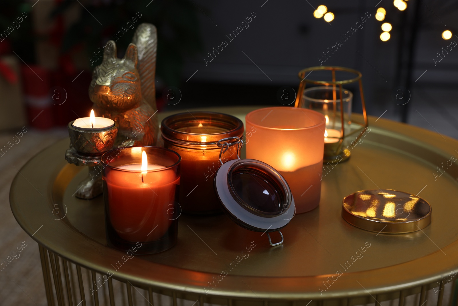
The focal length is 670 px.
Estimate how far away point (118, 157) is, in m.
0.60
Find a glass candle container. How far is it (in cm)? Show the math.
Position in the image: (290, 149)
Opposite edges: (269, 107), (319, 203)
Span in the image = √((319 − 269)² + (203 − 107)²) = 108 px
Actual span ≈ 10.4 cm
Depth = focal length × actual span / span in the image = 670 × 10.4 / 108 = 64.5 cm
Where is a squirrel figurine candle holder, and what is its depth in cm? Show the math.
Position in the image: (123, 100)
Opposite edges: (91, 198), (148, 23)
Span in the image = √((148 − 91)² + (198 − 23)²) = 184 px
Actual span ≈ 18.1 cm
Depth = focal length × actual span / span in the image = 670 × 18.1 / 184 = 65.9 cm
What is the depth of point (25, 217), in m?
0.62
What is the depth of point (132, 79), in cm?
64.4
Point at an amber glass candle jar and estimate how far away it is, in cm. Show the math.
Position in the image: (200, 154)
Opposite edges: (197, 213), (202, 112)
Span in the image = √((202 − 197)² + (213 − 112)²) = 101 px
Actual span ≈ 9.6 cm
Depth = focal length × actual span / span in the image = 670 × 9.6 / 101 = 63.7 cm
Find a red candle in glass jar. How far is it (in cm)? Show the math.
Position in the image: (140, 195)
Opposite edges: (138, 240), (142, 147)
Span in the image = √((142 − 138)² + (240 − 147)²) = 93 px
Actual span ≈ 7.9 cm
Depth = focal length × actual span / span in the image = 670 × 7.9 / 93 = 56.9 cm
